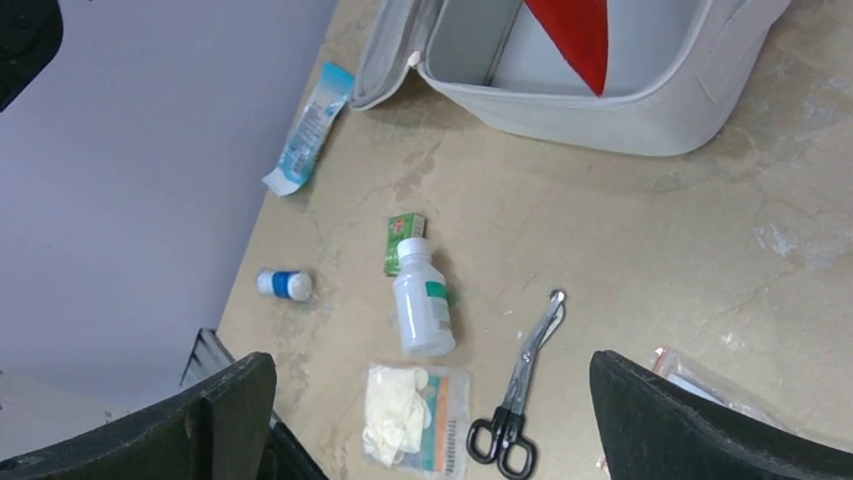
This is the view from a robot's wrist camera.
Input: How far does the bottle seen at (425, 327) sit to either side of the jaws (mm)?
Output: 8 mm left
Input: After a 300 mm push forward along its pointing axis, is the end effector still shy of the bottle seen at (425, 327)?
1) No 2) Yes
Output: 1) No
